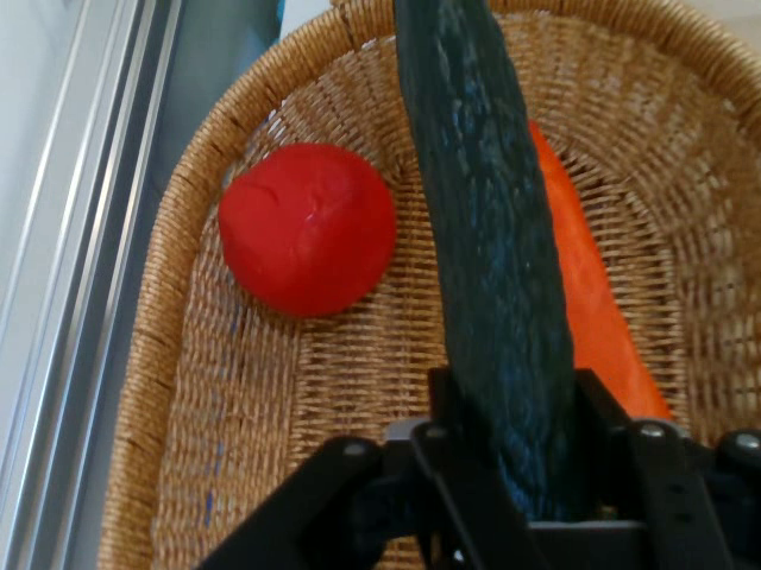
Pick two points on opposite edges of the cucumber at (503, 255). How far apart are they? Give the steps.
Actual size ≈ 2.6 cm
Edges: (438, 267), (556, 247)
Size in pixels = √((556 − 438)² + (267 − 247)²) = 120 px
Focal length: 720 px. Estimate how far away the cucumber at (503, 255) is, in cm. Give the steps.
Distance = focal length × actual size / size in pixels = 720 × 2.6 / 120 = 15.6 cm
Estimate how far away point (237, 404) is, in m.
0.333
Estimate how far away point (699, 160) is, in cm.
30.2
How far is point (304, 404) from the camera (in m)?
0.339
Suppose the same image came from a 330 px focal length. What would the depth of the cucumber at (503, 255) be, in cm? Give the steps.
Distance = focal length × actual size / size in pixels = 330 × 2.6 / 120 = 7.2 cm
